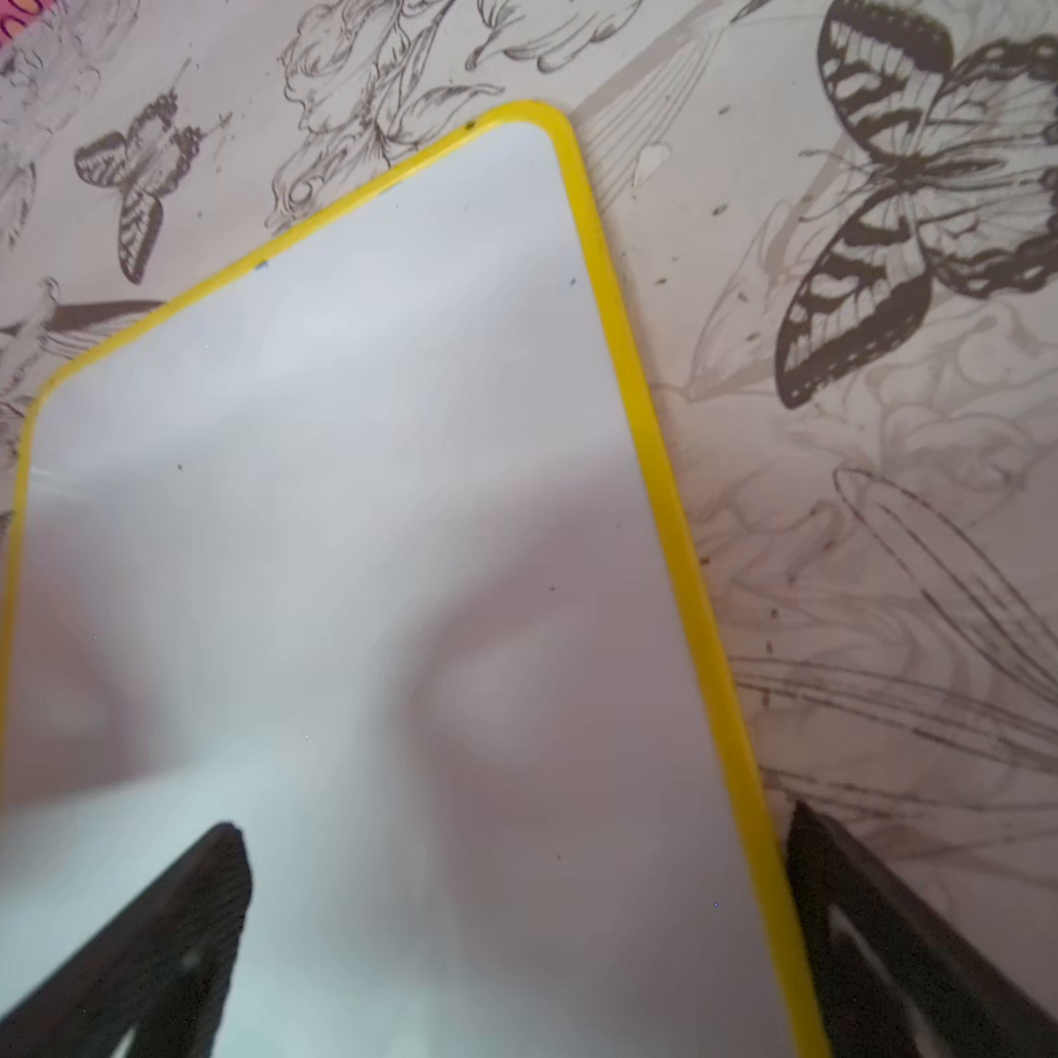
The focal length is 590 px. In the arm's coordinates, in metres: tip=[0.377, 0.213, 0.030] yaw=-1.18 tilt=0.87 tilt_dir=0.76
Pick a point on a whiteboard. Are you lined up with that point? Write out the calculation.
Whiteboard: at (345, 629)
Spot straight below the gripper: (562, 839)
Gap right in the image: about -0.054 m
Gap up in the image: about 0.040 m
Image right, in the arm's axes = (cos(yaw), sin(yaw)) = (cos(-1.18), sin(-1.18)) = (0.381, -0.925)
Image up, in the arm's axes = (-sin(yaw), cos(yaw)) = (0.925, 0.381)
Move = gap right * image right + gap up * image up = -0.054 * (0.381, -0.925) + 0.040 * (0.925, 0.381) = (0.016, 0.065) m
Goal = tip + move = (0.377, 0.213) + (0.016, 0.065) = (0.393, 0.278) m
Length of the move = sqrt(0.016^2 + 0.065^2) = 0.067 m
Lined up (within 0.02 m)? 0.067 >= 0.02, so no
